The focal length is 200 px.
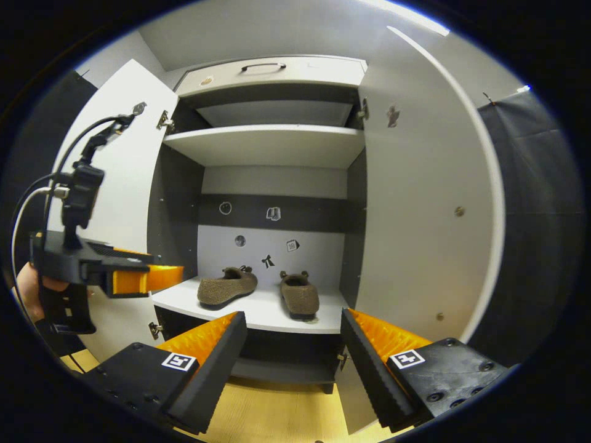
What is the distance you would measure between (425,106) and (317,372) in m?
0.63

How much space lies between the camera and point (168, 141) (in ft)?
1.28

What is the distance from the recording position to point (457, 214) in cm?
12.4

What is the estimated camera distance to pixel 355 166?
0.52 metres

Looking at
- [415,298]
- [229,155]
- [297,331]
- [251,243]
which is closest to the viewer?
[415,298]

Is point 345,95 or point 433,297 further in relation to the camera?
point 345,95

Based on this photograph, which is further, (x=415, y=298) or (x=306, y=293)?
(x=306, y=293)

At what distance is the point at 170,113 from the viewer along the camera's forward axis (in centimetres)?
36.5

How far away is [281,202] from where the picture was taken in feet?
2.04

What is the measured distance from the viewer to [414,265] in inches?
7.33

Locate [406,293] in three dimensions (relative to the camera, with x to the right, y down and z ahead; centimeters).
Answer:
(13.0, 9.4, 19.0)

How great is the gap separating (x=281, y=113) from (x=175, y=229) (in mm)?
521

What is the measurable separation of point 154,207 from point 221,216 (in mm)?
256

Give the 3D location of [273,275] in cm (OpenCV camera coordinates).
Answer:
(-7.2, 19.7, 61.1)

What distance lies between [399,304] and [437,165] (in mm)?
184

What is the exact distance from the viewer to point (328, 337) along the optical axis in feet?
1.81

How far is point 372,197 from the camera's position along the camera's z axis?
332mm

